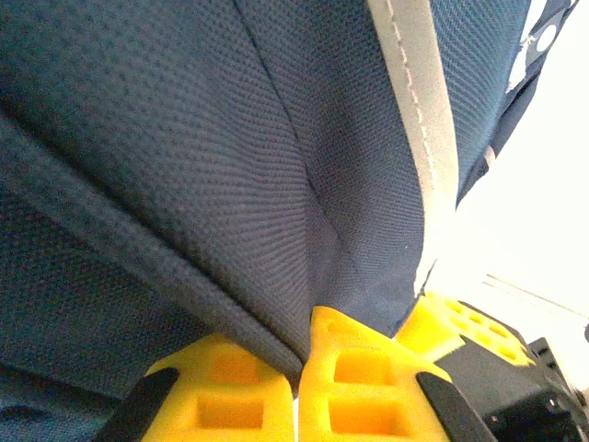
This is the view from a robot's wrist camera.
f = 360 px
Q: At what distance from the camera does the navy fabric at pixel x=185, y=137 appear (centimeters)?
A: Somewhere near 4.7 cm.
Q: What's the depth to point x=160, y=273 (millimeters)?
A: It's about 48 mm away.
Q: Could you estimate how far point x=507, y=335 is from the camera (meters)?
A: Roughly 0.183 m.
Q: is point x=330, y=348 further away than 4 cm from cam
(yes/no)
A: yes
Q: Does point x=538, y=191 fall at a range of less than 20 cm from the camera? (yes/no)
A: no
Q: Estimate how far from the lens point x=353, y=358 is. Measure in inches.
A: Roughly 2.8 in from the viewpoint.
